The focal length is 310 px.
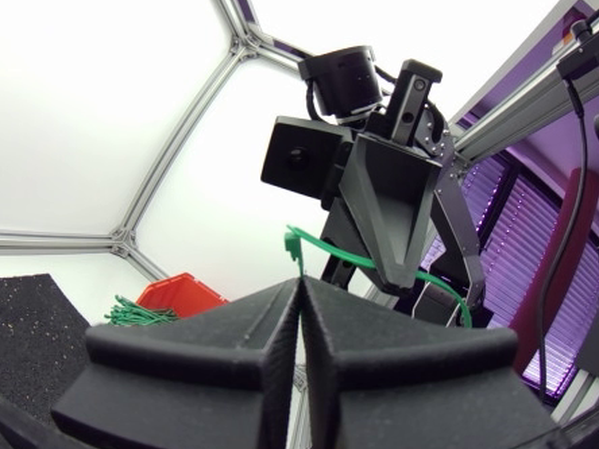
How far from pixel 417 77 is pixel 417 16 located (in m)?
0.43

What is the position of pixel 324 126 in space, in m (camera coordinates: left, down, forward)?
(-0.017, -0.065, 0.195)

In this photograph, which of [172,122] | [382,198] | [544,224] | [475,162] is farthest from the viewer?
[544,224]

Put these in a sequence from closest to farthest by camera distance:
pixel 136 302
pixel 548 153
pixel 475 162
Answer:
pixel 136 302 → pixel 475 162 → pixel 548 153

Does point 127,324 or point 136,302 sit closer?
point 127,324

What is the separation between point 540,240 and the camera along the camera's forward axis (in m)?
2.26

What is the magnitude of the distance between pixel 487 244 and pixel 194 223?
8.077ft

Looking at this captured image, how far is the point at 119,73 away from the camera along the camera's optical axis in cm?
52.0

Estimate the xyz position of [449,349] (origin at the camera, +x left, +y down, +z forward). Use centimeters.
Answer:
(-2.2, 1.9, 3.9)

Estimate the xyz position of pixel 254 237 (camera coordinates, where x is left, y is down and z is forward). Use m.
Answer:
(0.123, 0.037, 0.826)

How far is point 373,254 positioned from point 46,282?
2.067 ft

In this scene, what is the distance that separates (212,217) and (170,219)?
13.7 centimetres

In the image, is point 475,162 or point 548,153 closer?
point 475,162

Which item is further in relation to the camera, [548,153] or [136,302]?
[548,153]

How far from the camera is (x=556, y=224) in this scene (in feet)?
6.21

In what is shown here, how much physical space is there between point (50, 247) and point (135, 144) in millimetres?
353

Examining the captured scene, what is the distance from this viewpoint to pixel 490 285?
2.33m

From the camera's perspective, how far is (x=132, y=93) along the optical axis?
0.60m

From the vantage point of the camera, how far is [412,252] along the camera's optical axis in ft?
0.38

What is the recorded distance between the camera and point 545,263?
1.79m

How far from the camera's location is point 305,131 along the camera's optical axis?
184mm

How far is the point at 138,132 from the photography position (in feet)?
2.29

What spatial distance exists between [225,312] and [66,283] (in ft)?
2.20
